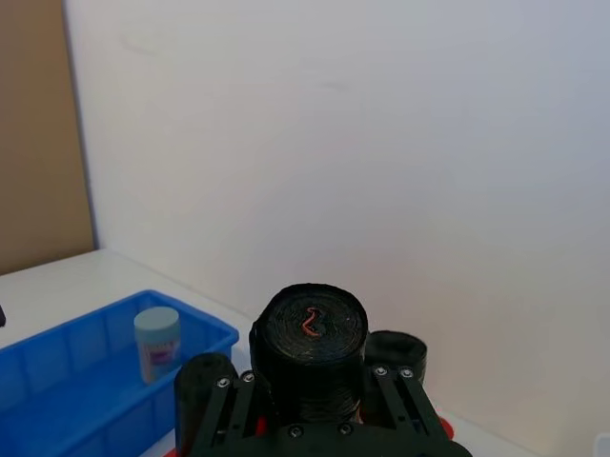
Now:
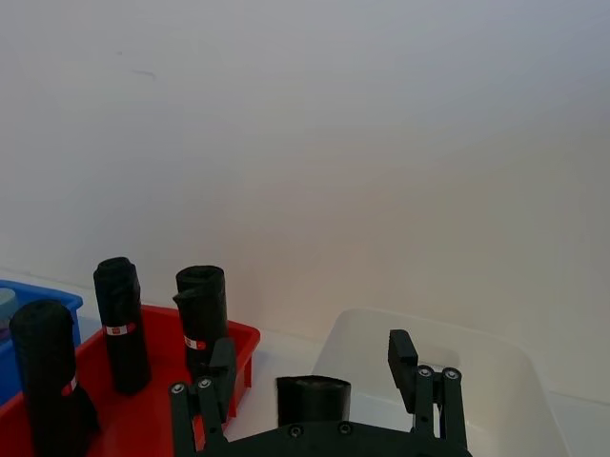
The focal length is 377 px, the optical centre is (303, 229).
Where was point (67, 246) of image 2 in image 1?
[227, 267]
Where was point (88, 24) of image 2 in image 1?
[280, 37]
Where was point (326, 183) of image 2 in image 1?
[571, 234]
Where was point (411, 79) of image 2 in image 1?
out of view
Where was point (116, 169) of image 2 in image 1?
[287, 193]
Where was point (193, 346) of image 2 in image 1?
hidden
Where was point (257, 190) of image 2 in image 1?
[459, 233]
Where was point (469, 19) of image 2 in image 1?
out of view
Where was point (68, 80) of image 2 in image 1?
[252, 97]
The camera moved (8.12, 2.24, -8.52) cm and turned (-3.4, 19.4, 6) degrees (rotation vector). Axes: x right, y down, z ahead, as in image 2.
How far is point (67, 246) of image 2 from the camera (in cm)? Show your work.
Same point in image 1: (227, 267)
Lens distortion: small
Without the rotation = (227, 267) rotated by (3.4, -19.4, -6) degrees = (83, 264)
Parallax in y = 264 - 246 = 18 px
Pixels from centre = 264 - 229 = 35 px
Depth = (focal length * move down - pixels from centre * move ahead) / parallax = (377 * 2.24 - 35 * (-8.52)) / 18 = (844.48 - (-298.2)) / 18 = 1142.68 / 18 = 63.5 cm
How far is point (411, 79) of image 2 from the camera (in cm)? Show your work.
Same point in image 1: out of view, so can't triangulate
Depth by eye: about 39.7 cm
